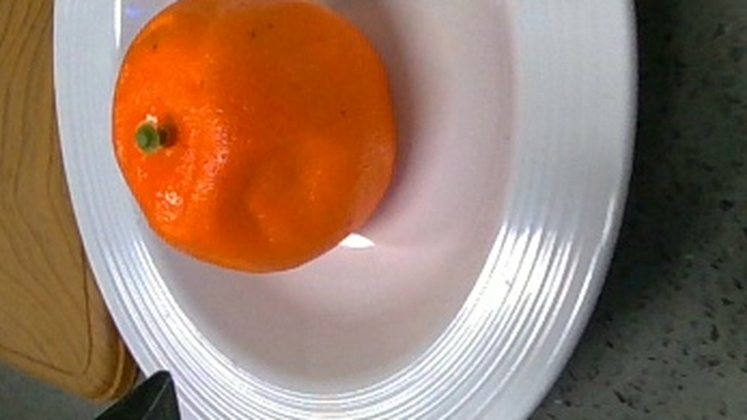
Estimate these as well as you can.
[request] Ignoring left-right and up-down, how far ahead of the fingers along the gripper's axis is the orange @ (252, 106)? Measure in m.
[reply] 0.10 m from the fingertips.
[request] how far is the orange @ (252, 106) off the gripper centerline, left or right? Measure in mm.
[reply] About 51 mm to the left, I think.
